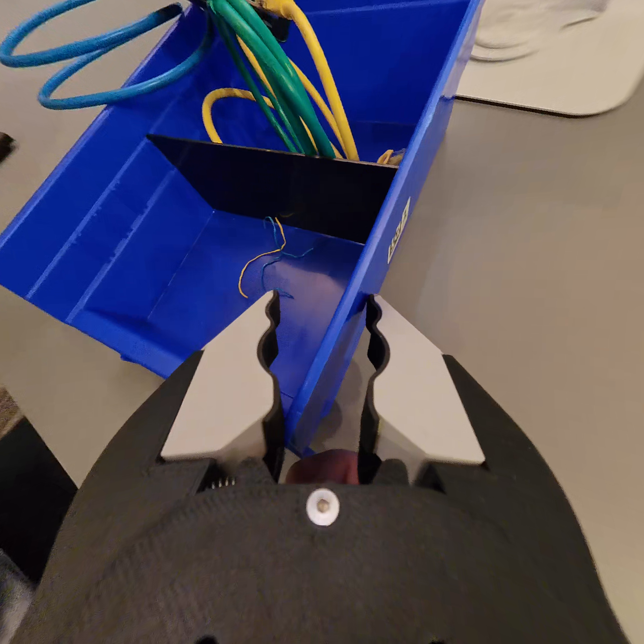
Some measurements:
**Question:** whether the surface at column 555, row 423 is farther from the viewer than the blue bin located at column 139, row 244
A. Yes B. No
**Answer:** B

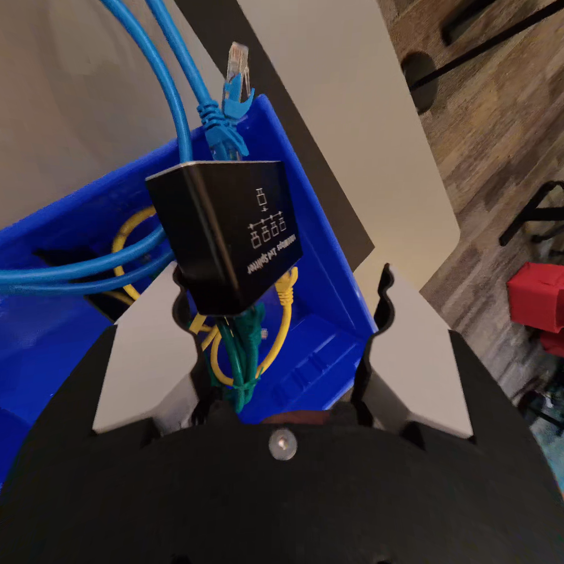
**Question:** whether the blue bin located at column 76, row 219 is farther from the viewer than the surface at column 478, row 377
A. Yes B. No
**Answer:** A

